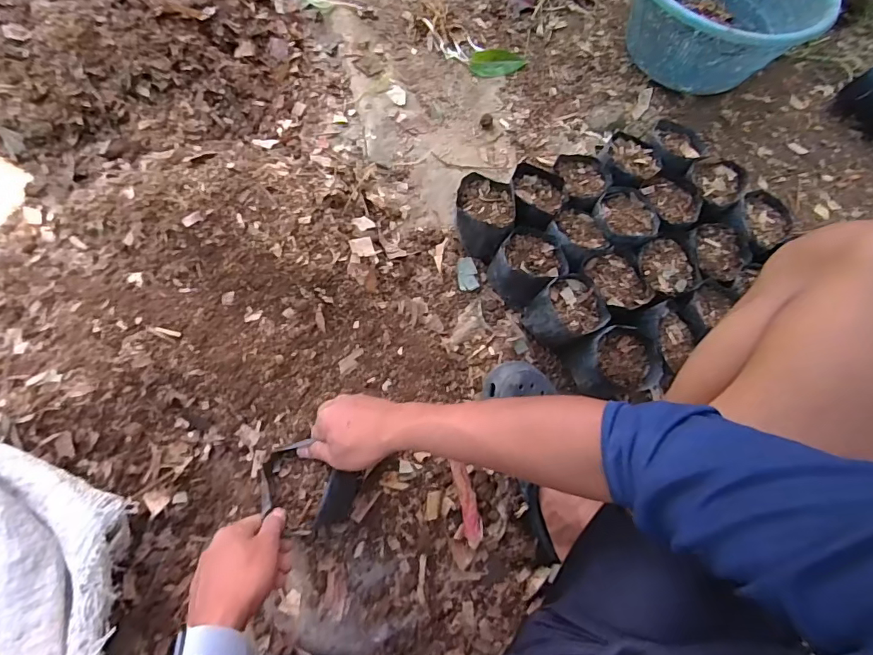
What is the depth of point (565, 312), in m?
0.663
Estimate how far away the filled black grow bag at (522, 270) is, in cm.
73.4
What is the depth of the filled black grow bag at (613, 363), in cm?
68.6
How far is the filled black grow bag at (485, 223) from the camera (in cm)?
76.4
